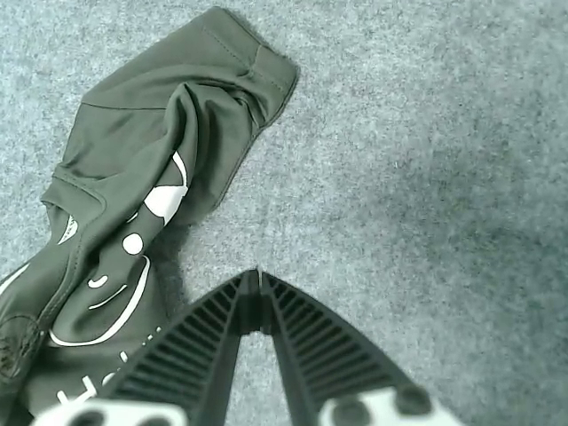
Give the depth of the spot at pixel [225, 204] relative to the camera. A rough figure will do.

About 0.25 m.

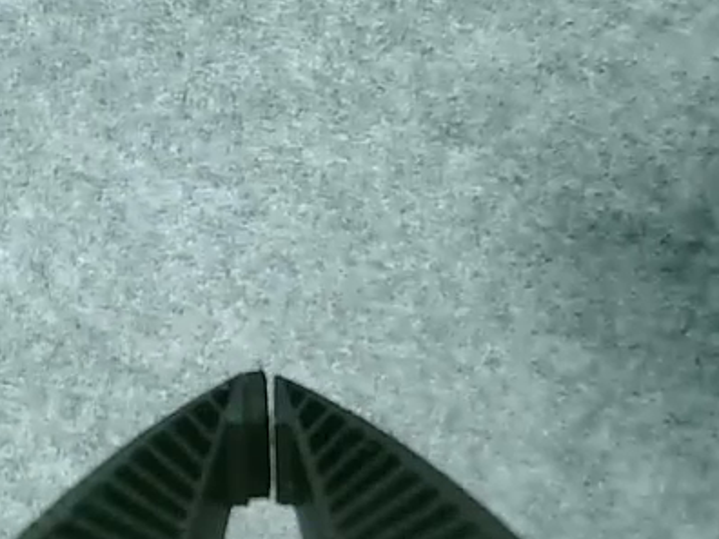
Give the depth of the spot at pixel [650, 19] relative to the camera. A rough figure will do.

About 0.20 m.

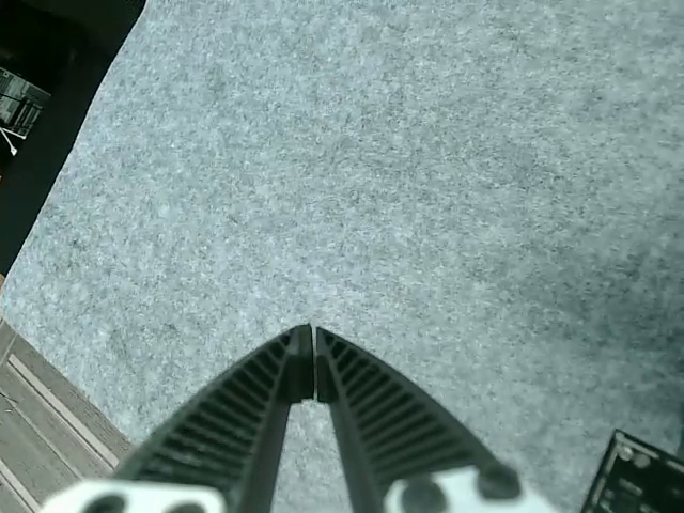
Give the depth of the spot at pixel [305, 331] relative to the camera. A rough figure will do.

About 0.13 m.

